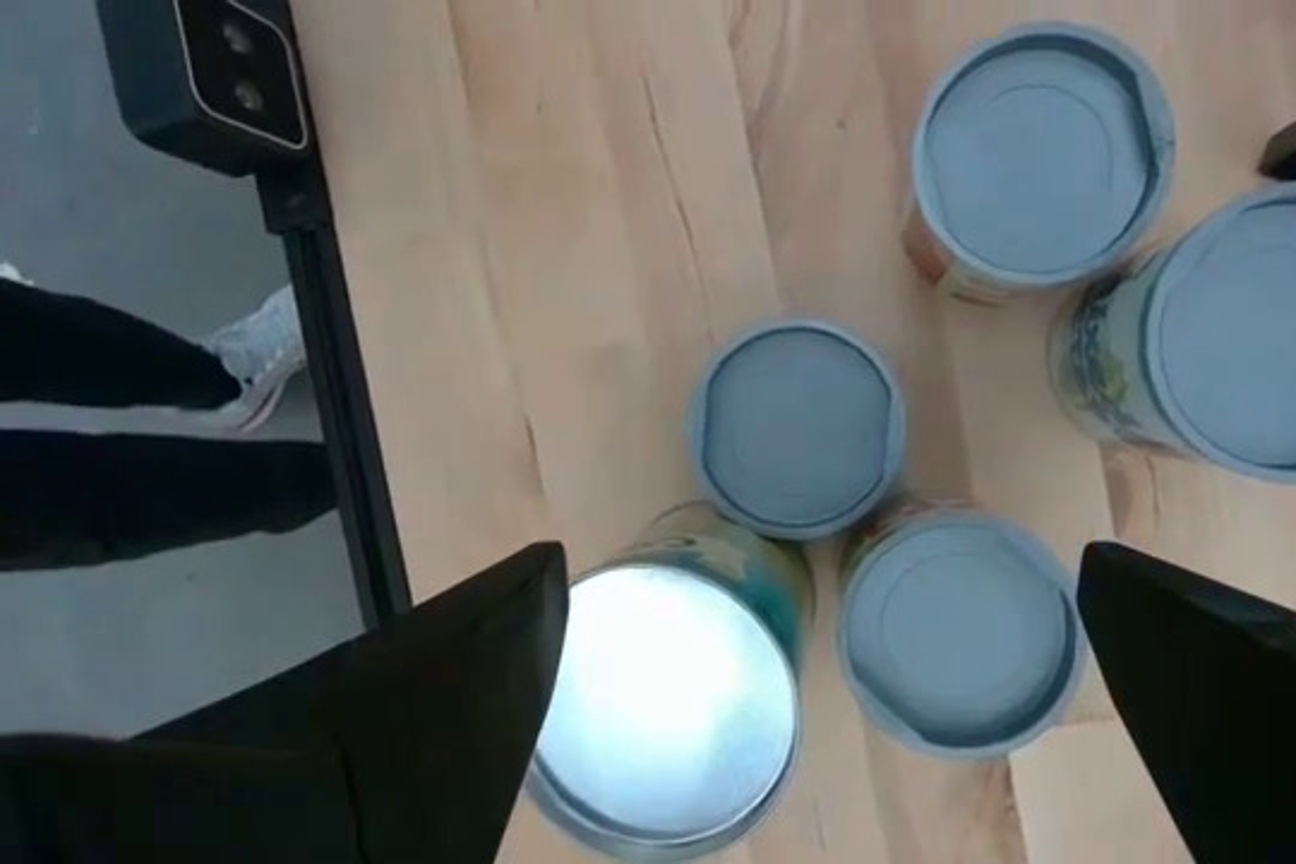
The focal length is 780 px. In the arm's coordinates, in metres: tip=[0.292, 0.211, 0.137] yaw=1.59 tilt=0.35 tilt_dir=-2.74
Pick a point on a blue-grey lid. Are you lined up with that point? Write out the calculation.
Blue-grey lid: pixel (798, 416)
Spot straight below the gripper: (855, 487)
Offset right in the image: about -0.017 m
Offset up in the image: about 0.021 m
Image right, in the arm's axes = (cos(yaw), sin(yaw)) = (cos(1.59), sin(1.59)) = (-0.019, 1.000)
Image up, in the arm's axes = (-sin(yaw), cos(yaw)) = (-1.000, -0.019)
Move = offset right * image right + offset up * image up = -0.017 * (-0.019, 1.000) + 0.021 * (-1.000, -0.019) = (-0.021, -0.017) m
New position = tip + move = (0.292, 0.211) + (-0.021, -0.017) = (0.271, 0.194) m
Distance to move = sqrt((-0.021)^2 + (-0.017)^2) = 0.027 m
Lined up (within 0.02 m)? 0.027 >= 0.02, so no
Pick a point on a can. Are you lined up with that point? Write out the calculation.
Can: pixel (1261, 358)
Spot straight below the gripper: (855, 487)
Offset right in the image: about 0.092 m
Offset up in the image: about 0.034 m
Image right, in the arm's axes = (cos(yaw), sin(yaw)) = (cos(1.59), sin(1.59)) = (-0.019, 1.000)
Image up, in the arm's axes = (-sin(yaw), cos(yaw)) = (-1.000, -0.019)
Move = offset right * image right + offset up * image up = 0.092 * (-0.019, 1.000) + 0.034 * (-1.000, -0.019) = (-0.036, 0.091) m
New position = tip + move = (0.292, 0.211) + (-0.036, 0.091) = (0.256, 0.302) m
Distance to move = sqrt((-0.036)^2 + 0.091^2) = 0.098 m
Lined up (within 0.02 m)? 0.098 >= 0.02, so no
